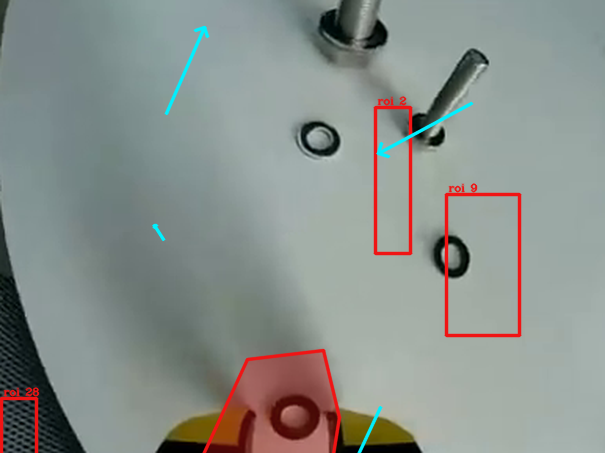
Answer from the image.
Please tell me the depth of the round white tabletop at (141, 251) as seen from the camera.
12.7 cm

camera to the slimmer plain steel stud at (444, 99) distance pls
12.1 cm

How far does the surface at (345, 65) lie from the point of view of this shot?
16.2 cm

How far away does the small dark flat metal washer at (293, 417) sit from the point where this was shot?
11.4 cm

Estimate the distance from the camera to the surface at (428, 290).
13.3 cm

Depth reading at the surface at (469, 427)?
11.7 cm

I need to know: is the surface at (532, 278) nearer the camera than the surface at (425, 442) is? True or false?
false

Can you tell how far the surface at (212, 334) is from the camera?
12.0 cm

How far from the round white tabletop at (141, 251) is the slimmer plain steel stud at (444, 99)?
14.0 cm

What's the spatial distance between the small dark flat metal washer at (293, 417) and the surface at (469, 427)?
8.2 cm

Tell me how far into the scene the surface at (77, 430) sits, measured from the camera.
10.1 cm

